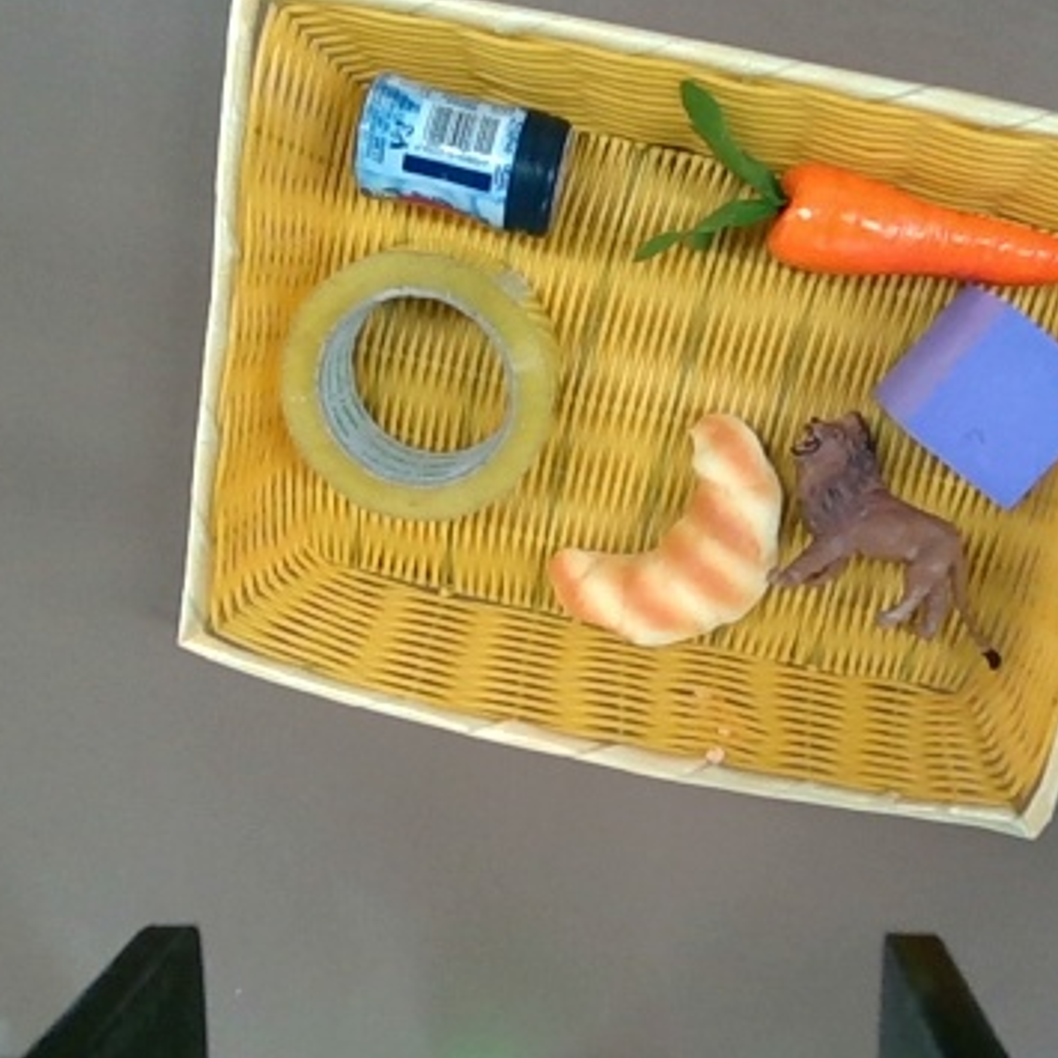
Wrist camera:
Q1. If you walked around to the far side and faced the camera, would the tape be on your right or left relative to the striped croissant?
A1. right

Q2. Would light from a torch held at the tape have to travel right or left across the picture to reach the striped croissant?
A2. right

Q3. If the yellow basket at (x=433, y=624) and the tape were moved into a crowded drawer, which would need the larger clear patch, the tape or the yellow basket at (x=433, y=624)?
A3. the yellow basket

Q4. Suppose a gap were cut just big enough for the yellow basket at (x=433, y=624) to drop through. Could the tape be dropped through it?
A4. yes

